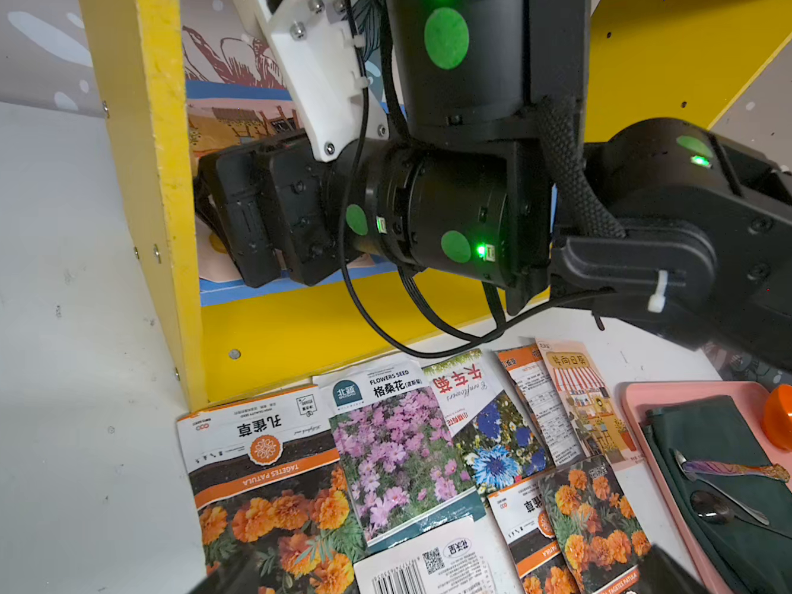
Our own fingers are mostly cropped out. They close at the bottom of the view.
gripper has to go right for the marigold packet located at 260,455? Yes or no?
no
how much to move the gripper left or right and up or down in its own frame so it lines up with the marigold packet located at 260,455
The sideways and vertical offset from the gripper's axis to the marigold packet located at 260,455 is 0.152 m to the left and 0.138 m down.
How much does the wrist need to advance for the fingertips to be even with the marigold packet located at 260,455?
Along the gripper's pointing direction, the marigold packet located at 260,455 lies ahead of the fingertips by 0.186 m.
